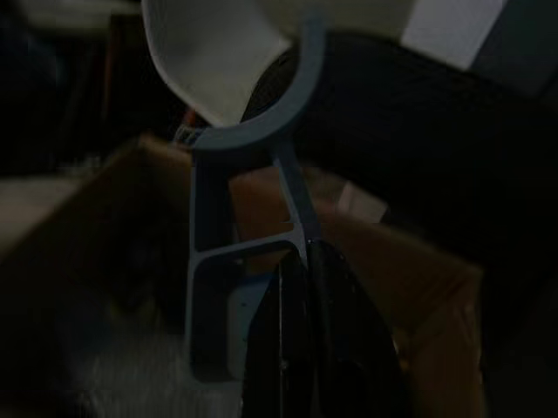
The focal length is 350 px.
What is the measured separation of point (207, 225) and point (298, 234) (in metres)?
0.038

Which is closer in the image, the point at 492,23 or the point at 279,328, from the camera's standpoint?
the point at 279,328

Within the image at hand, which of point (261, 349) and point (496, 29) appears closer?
point (261, 349)

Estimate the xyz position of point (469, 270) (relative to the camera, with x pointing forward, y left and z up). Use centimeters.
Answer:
(33.0, -17.9, -6.4)

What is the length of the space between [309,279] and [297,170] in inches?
1.72

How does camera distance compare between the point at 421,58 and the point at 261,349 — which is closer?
the point at 261,349

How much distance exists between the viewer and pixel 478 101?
34.7cm

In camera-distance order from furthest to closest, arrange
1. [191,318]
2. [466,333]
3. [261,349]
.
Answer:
[466,333]
[191,318]
[261,349]

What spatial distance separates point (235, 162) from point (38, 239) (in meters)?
0.311

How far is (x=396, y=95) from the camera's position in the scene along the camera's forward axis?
0.375 m

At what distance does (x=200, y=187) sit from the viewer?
133 millimetres

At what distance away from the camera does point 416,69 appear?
1.189 ft

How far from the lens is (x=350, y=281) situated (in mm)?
85

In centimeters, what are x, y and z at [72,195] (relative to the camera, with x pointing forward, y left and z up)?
(36.9, 21.4, 0.7)

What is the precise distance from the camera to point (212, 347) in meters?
0.112

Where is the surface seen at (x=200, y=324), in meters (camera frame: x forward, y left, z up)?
(0.112, 0.024, -0.039)

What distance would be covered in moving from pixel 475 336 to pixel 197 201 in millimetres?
269

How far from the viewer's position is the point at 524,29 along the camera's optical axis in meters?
0.367

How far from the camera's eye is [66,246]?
1.247 ft

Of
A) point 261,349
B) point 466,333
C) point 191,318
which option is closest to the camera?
point 261,349

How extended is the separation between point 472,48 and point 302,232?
1.251 ft

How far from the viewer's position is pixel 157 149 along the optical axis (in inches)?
16.42

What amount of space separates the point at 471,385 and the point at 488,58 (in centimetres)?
32.6
